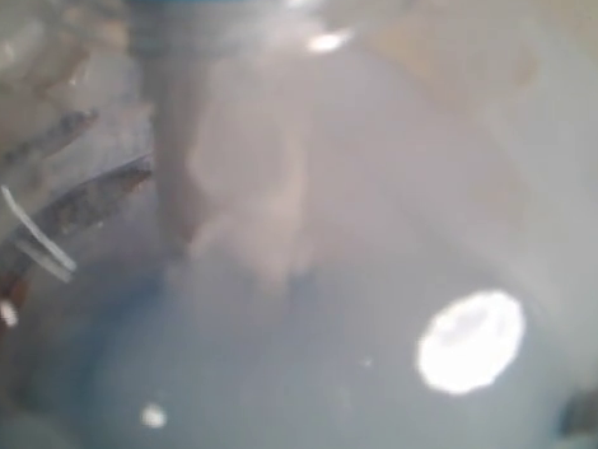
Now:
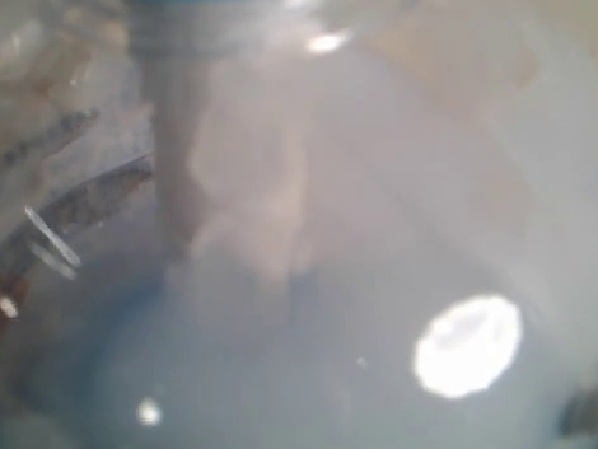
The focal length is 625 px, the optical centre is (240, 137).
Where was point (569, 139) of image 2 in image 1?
[562, 114]
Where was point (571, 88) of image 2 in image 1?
[563, 63]
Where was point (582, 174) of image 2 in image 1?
[575, 149]
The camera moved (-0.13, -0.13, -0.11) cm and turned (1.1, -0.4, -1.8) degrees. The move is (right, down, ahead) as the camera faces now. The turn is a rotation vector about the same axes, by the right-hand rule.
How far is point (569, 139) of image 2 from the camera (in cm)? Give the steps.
In image 1: (562, 114)
Lens distortion: small
With the camera's turn undone = (562, 114) rotated by (-1.1, 0.4, 1.8) degrees = (568, 136)
Parallax in y = 136 − 139 = -3 px, too small to triangulate
Depth by eye ≈ 42.7 cm
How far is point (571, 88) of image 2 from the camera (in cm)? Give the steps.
In image 1: (563, 63)
Lens distortion: small
With the camera's turn undone = (563, 63) rotated by (-1.1, 0.4, 1.8) degrees = (570, 85)
Parallax in y = 85 − 88 = -3 px, too small to triangulate
Depth by eye ≈ 44.4 cm
